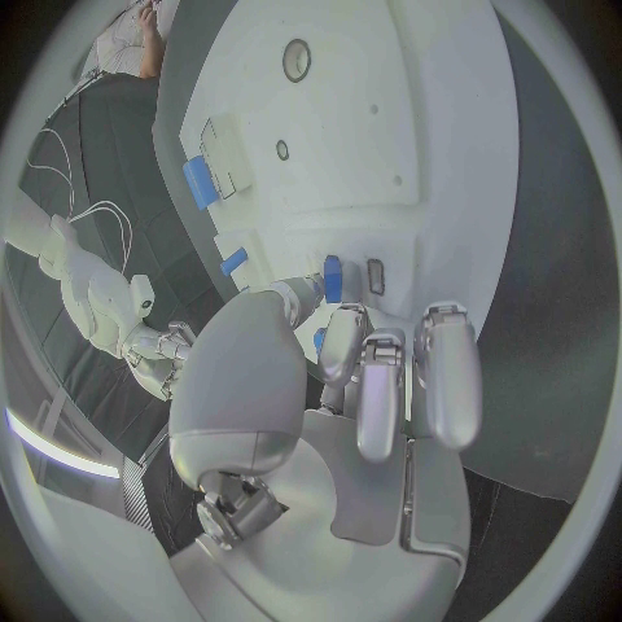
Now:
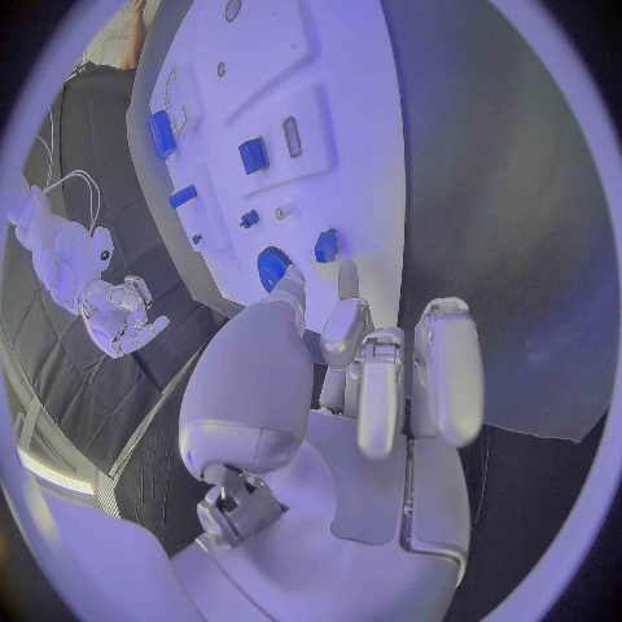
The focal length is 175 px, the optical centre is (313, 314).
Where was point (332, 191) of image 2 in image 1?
[405, 324]
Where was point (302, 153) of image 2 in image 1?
[384, 294]
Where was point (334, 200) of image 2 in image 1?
[405, 330]
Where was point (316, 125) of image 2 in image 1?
[407, 281]
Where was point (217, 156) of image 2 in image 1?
[273, 233]
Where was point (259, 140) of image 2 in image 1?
[335, 260]
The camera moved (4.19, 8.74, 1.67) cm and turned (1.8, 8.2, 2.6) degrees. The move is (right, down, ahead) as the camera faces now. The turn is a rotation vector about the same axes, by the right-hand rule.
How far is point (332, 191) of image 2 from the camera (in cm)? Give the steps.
Match in image 1: (405, 324)
Lens distortion: too large to triangulate
Depth by eye: about 12.7 cm
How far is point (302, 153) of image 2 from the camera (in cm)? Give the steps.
Match in image 1: (384, 294)
Lens distortion: too large to triangulate
Depth by eye: about 11.1 cm
